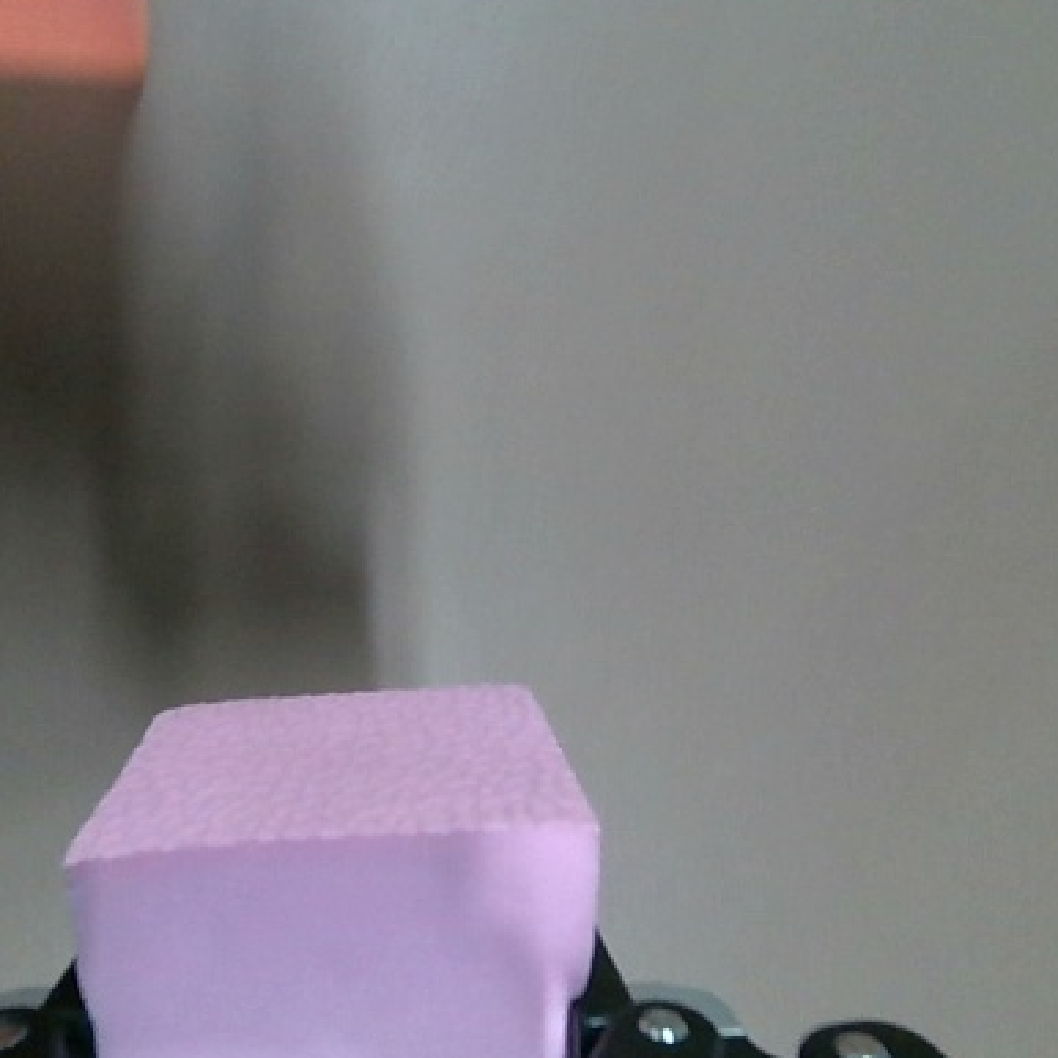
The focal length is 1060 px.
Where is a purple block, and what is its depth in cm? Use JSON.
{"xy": [335, 892], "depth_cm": 11.5}
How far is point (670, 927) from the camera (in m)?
0.30
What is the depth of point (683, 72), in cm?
31.5
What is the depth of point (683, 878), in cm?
30.5
